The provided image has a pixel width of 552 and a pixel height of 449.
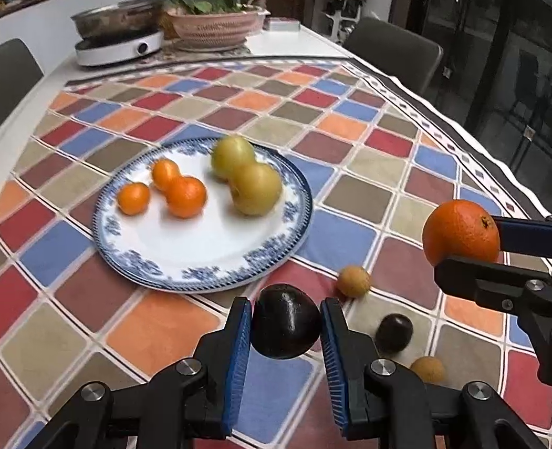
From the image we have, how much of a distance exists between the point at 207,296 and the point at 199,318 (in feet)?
0.066

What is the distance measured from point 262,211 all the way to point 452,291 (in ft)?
0.650

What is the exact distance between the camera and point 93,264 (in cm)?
25.8

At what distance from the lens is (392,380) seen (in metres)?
0.073

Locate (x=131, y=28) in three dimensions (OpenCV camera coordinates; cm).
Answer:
(-35.2, -46.9, 61.7)

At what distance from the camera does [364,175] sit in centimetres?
37.5

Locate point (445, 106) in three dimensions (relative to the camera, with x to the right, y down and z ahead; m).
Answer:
(0.959, -0.672, 1.568)

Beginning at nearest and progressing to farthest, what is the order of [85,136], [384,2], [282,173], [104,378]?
[104,378], [282,173], [85,136], [384,2]

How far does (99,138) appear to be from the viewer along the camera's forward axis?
0.409 meters

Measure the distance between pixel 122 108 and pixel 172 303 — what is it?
39.7cm

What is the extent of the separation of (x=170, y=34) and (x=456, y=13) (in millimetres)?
1475

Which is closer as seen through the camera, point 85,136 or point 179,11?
point 85,136

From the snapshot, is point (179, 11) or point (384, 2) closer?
point (179, 11)

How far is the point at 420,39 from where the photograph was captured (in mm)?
675

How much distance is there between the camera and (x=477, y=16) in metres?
1.126

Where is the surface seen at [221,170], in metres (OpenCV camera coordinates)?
(-0.057, -0.056, 0.328)

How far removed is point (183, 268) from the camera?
25.3cm

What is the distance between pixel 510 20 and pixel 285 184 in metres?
1.446

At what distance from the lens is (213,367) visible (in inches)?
3.37

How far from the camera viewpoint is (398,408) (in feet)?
0.206

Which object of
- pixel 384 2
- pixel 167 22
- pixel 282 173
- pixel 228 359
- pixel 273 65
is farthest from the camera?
pixel 384 2

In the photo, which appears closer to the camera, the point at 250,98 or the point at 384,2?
the point at 250,98

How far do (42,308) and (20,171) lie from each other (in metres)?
0.254
